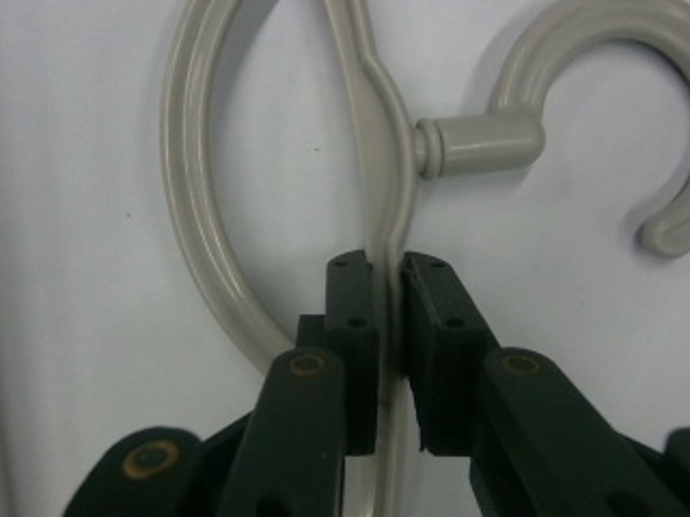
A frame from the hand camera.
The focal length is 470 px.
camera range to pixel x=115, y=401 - 10.6 centimetres.
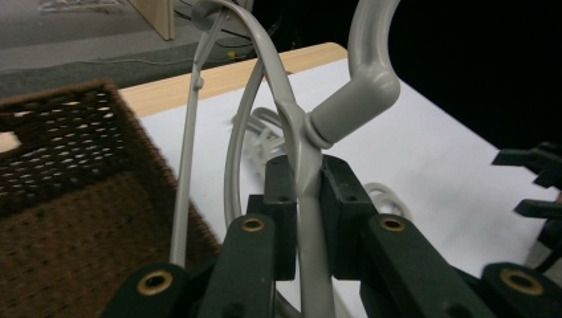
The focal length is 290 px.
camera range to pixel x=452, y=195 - 48.2 centimetres.
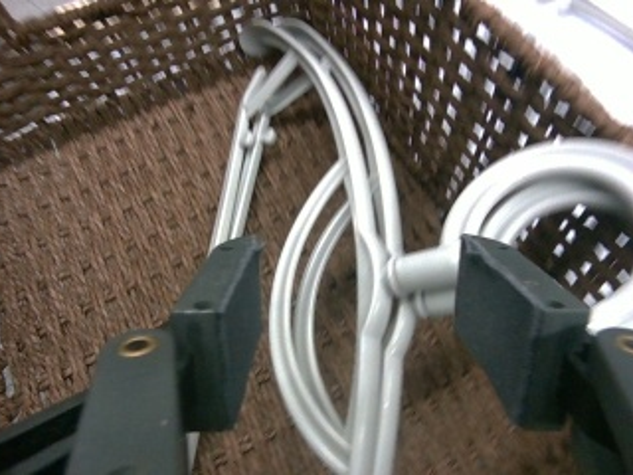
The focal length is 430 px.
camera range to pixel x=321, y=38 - 25.4 centimetres.
